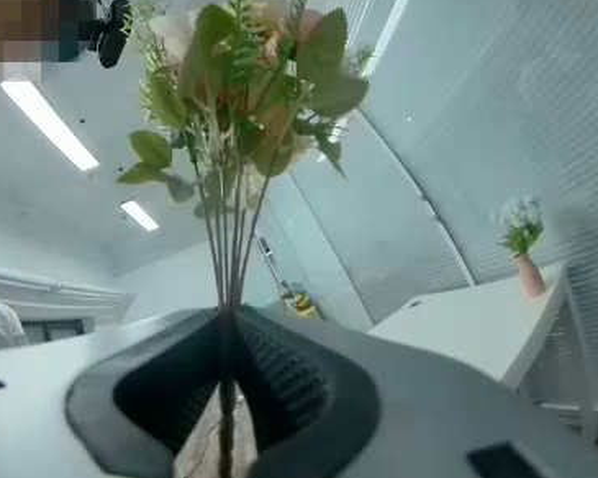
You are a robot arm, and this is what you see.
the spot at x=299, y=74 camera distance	0.102 m.
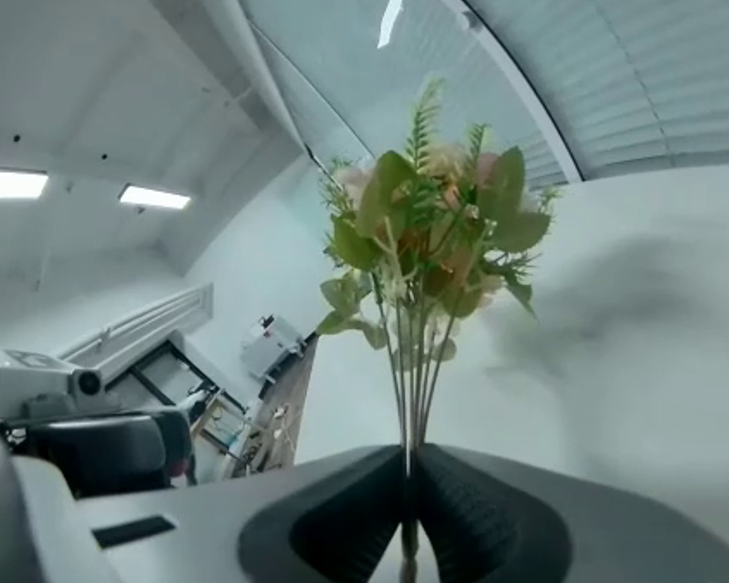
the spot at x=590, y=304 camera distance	0.169 m.
